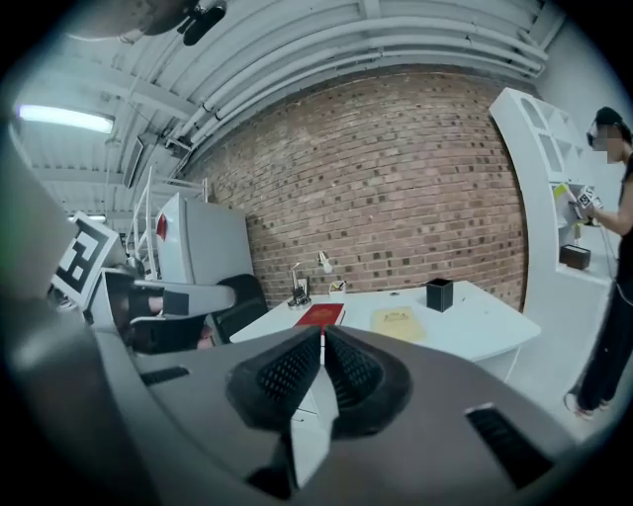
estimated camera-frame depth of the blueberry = No blueberry in view.
